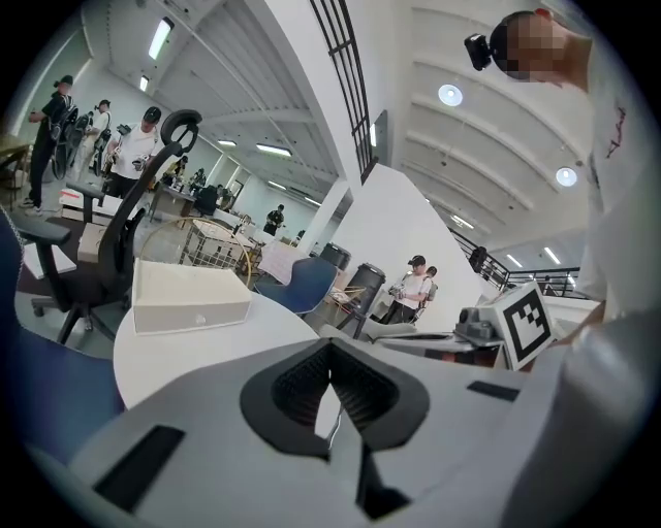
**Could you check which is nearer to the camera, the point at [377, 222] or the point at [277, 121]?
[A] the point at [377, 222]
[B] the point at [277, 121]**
[B]

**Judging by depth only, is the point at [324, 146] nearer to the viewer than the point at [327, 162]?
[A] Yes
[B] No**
[A]

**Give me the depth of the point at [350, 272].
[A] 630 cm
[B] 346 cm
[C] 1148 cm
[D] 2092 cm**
[B]

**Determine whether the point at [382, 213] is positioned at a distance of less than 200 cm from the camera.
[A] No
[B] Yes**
[A]

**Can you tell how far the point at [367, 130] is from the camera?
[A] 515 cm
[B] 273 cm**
[B]

